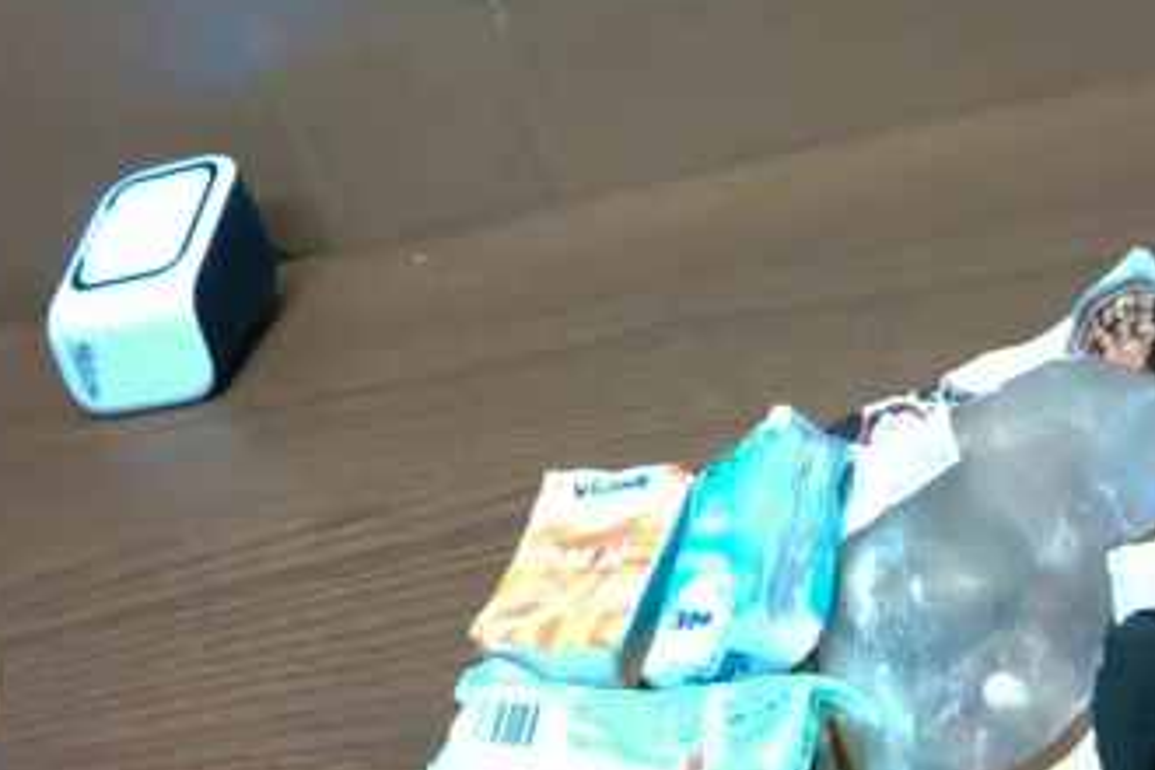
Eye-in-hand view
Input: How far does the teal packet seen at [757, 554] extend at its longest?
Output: It measures roughly 7.5 centimetres.
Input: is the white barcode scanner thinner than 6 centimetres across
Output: no
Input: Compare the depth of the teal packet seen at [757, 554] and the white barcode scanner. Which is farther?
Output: The white barcode scanner lies farther out.
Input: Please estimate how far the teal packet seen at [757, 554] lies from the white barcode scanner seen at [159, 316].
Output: Roughly 35.4 centimetres in a straight line.
